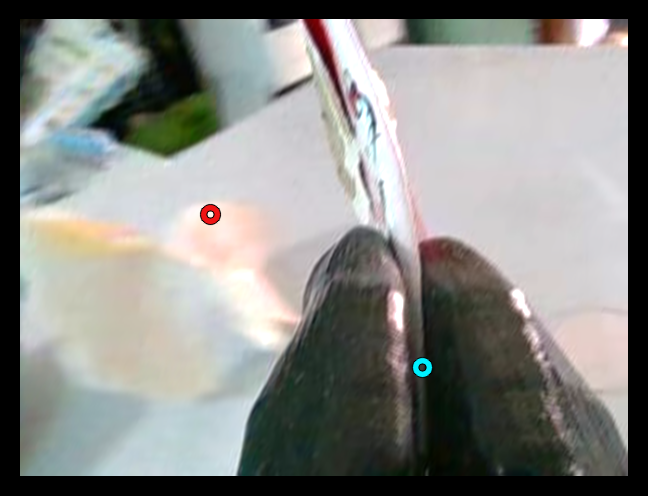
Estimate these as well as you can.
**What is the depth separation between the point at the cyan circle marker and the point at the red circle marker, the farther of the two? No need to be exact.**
Approximately 360 mm.

